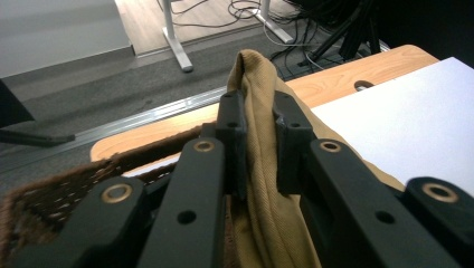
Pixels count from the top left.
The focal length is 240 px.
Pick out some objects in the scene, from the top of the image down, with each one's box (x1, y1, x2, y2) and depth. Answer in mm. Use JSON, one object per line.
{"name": "black tripod", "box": [309, 0, 380, 61], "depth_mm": 1413}
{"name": "grey metal table leg", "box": [162, 0, 193, 73], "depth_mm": 1490}
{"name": "grey metal table leg", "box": [253, 0, 294, 45], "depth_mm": 1883}
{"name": "black cable", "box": [173, 0, 260, 28], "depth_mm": 1961}
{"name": "black cable", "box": [269, 6, 305, 25], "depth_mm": 1924}
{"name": "black cable", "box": [269, 20, 298, 77], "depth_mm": 1687}
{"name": "white board", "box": [312, 58, 474, 197], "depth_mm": 440}
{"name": "brown wicker basket", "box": [0, 126, 237, 268], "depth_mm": 226}

